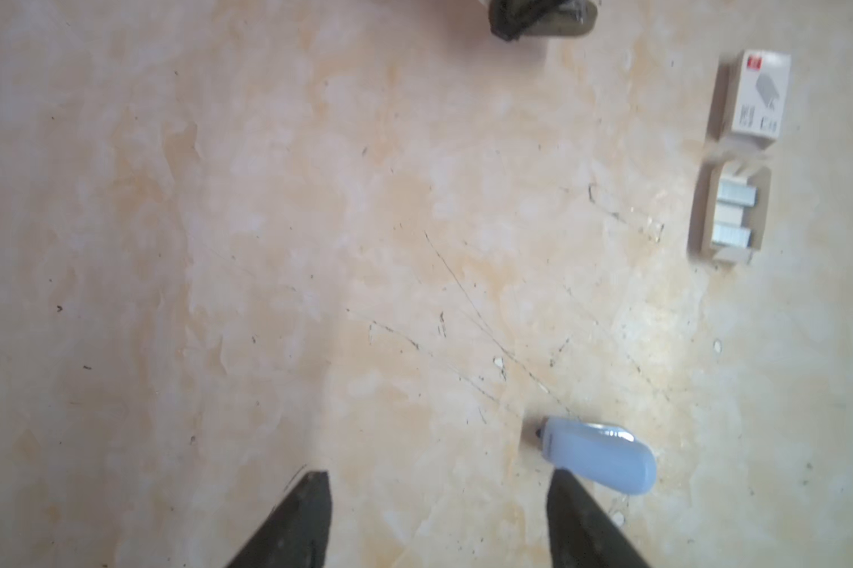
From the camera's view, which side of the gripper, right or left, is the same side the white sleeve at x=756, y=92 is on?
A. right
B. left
A. right
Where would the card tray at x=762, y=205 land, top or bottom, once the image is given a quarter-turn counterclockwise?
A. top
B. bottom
A. top
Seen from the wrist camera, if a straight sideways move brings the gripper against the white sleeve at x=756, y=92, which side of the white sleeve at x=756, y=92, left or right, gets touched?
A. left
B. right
A. left
